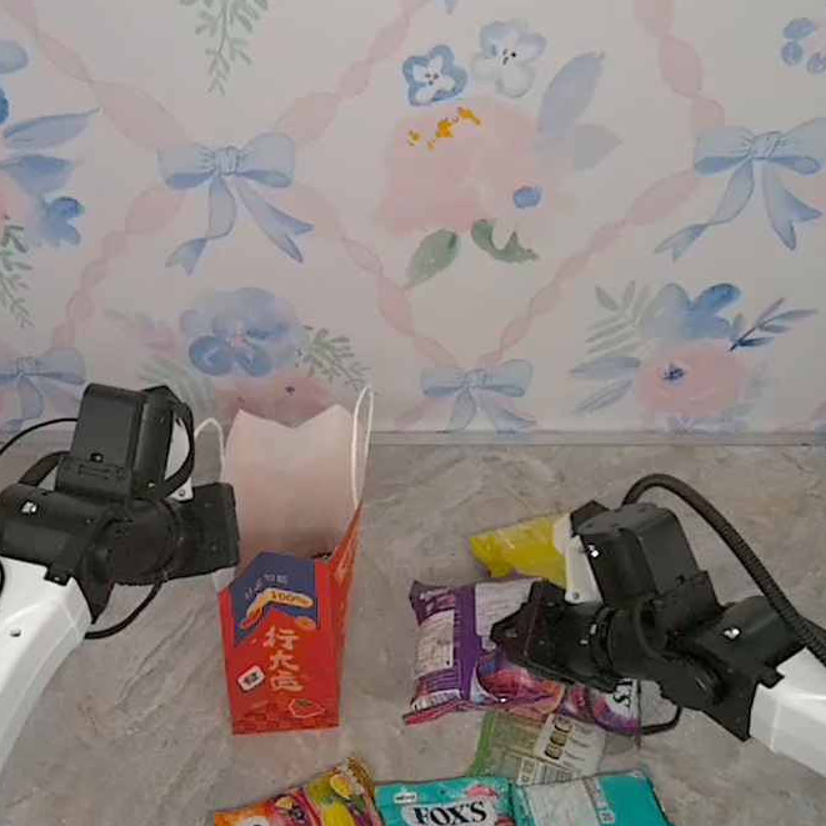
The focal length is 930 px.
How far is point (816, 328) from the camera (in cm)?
113.3
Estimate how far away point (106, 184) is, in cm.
100.0
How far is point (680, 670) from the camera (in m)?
0.589
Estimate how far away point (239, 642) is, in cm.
83.7
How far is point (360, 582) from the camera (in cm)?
109.0
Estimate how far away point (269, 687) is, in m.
0.913
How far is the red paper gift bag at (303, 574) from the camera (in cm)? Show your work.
Edges: (286, 414), (320, 733)
True size ≈ 32.9 cm
Size in pixels = √((320 - 286)² + (733 - 414)²) = 321 px
Distance = focal length × true size / size in pixels = 930 × 32.9 / 321 = 95.3 cm
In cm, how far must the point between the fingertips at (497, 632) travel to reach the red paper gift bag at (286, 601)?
18.9
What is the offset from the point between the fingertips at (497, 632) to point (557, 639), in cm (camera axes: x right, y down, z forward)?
3.0, -0.6, -10.5
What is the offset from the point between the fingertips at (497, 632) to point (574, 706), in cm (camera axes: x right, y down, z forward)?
9.7, 8.8, 12.4
